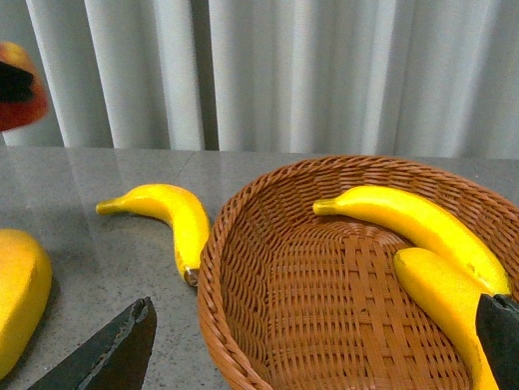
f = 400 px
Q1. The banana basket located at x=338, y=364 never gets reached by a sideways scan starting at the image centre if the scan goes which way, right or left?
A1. left

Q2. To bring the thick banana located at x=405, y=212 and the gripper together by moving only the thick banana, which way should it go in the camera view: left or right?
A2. left

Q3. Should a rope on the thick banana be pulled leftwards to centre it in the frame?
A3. yes

